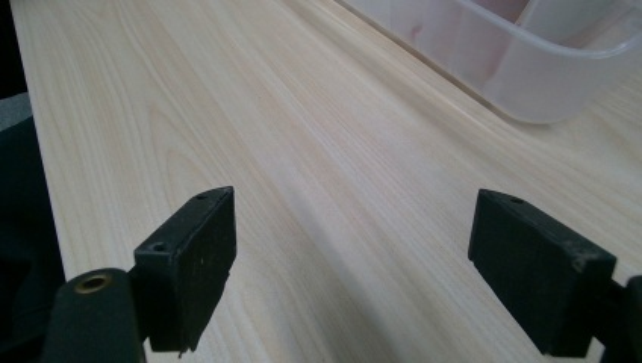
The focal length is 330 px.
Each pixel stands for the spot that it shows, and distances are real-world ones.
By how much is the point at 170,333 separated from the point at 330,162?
118mm

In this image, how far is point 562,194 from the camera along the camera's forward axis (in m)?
0.145

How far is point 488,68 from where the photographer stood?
15.6 cm

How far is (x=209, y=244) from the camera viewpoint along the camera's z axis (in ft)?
0.251

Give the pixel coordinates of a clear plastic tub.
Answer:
[530, 74]

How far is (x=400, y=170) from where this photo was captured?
6.38 inches

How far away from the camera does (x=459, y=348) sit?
12.0 centimetres

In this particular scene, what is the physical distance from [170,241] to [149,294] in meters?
0.011

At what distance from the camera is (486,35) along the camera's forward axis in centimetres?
14.4

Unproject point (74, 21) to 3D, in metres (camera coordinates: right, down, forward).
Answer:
(-0.210, -0.137, 0.280)

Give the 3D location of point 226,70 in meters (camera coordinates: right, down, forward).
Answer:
(-0.063, -0.074, 0.220)

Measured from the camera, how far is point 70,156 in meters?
0.197

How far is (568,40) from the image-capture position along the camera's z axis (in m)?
0.172

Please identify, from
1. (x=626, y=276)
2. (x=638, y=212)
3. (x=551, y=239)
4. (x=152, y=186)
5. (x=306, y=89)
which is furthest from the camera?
(x=306, y=89)

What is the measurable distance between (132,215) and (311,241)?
0.095 m

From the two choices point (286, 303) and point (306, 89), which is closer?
point (286, 303)

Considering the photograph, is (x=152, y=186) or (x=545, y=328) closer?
(x=545, y=328)

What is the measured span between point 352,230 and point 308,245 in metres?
0.021
